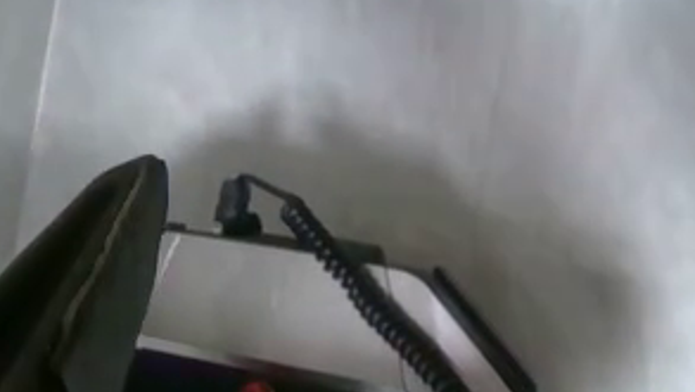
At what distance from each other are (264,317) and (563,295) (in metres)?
0.32

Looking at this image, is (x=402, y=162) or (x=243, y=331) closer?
(x=243, y=331)

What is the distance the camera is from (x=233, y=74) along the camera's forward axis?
0.88m

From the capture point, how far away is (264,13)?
87.2 centimetres

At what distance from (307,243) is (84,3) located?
0.53m

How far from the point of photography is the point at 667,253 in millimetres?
722

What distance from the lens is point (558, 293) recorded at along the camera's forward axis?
755mm

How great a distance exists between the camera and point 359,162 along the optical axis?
0.83 metres

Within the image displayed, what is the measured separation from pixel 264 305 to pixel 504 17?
1.278ft

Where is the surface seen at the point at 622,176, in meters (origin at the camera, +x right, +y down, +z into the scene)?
(0.268, -0.019, 0.737)

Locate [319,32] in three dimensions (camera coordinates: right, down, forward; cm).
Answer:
(-2.9, -17.8, 85.0)

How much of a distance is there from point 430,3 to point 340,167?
0.646 ft

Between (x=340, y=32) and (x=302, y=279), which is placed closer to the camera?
(x=302, y=279)

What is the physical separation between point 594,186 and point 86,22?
61.7 centimetres

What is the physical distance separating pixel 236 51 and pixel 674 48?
0.47 m

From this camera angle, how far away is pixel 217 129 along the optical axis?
0.89m

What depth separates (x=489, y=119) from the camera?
2.572 ft

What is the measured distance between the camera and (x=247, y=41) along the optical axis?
87.8cm

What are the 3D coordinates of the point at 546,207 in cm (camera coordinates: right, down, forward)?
(19.9, 1.2, 76.1)

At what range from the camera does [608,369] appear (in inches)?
28.99
